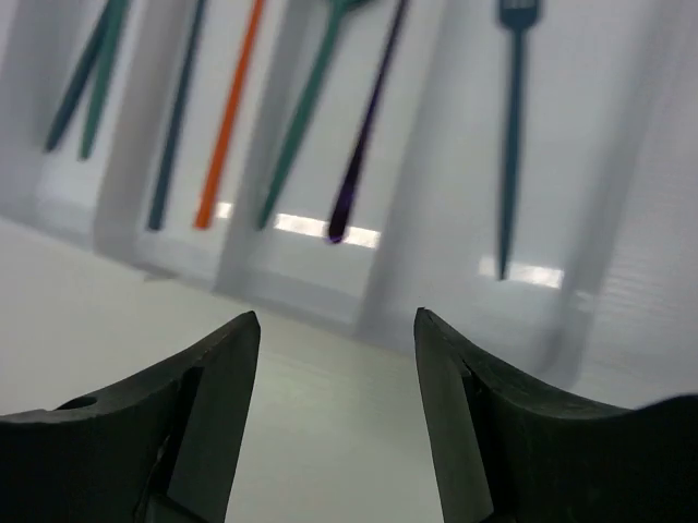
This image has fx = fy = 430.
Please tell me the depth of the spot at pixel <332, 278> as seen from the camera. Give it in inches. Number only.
9.5

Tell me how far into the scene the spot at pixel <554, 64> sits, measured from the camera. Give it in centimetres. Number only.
21.3

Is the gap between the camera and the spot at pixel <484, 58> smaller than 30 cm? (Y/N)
Y.

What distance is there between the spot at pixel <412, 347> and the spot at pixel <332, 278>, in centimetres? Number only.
5.8

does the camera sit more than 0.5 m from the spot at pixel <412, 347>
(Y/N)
N.

